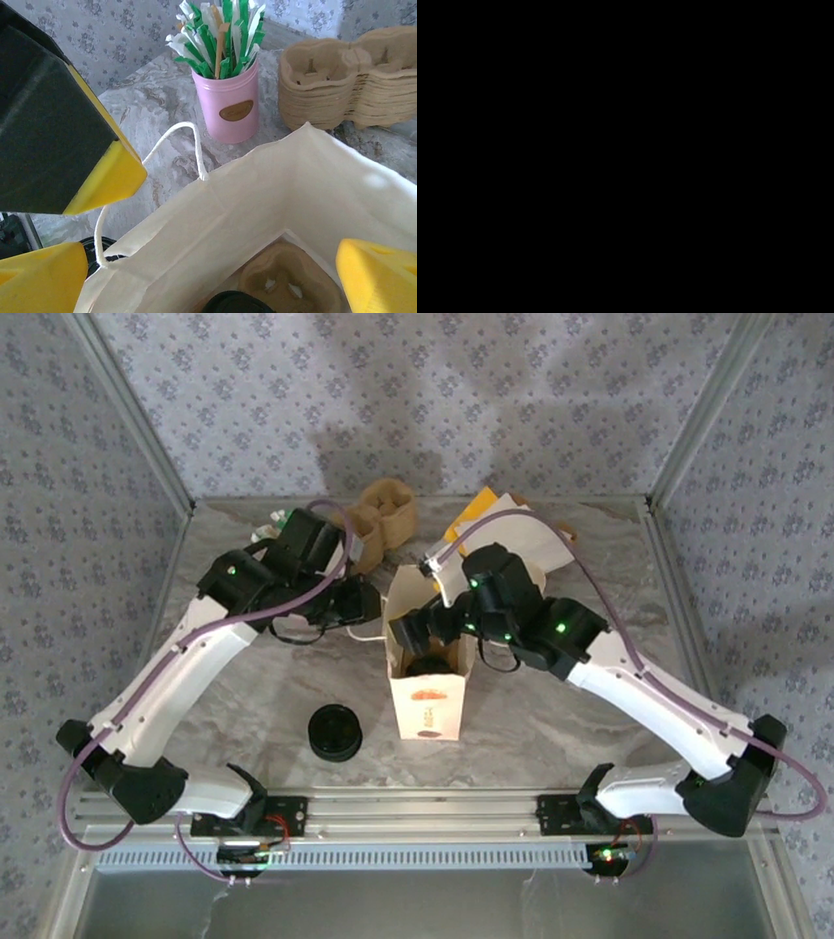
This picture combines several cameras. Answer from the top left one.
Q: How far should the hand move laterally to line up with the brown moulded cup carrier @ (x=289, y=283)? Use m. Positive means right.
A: 0.103
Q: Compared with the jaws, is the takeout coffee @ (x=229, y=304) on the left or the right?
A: right
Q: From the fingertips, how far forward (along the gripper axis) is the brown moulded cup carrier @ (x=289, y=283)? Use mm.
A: 154
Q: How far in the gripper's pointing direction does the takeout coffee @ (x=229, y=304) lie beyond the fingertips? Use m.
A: 0.090
